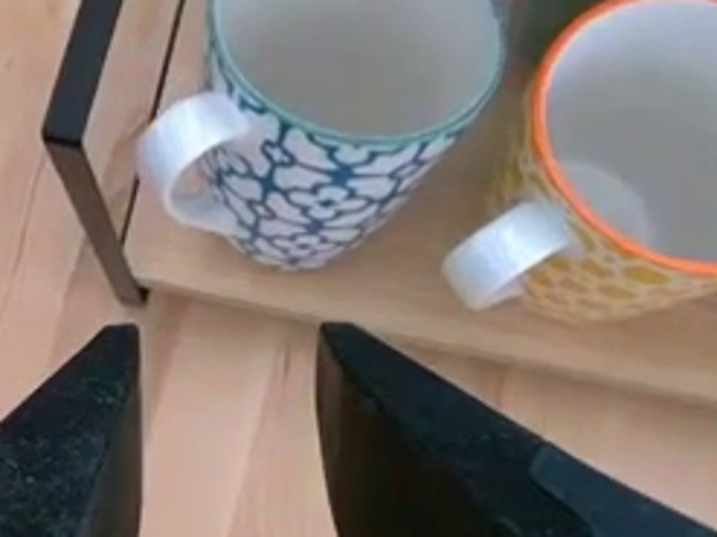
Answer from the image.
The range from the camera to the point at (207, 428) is 385 mm.
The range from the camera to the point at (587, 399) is 411 mm.
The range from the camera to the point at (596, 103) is 324 mm.
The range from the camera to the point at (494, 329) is 376 mm.
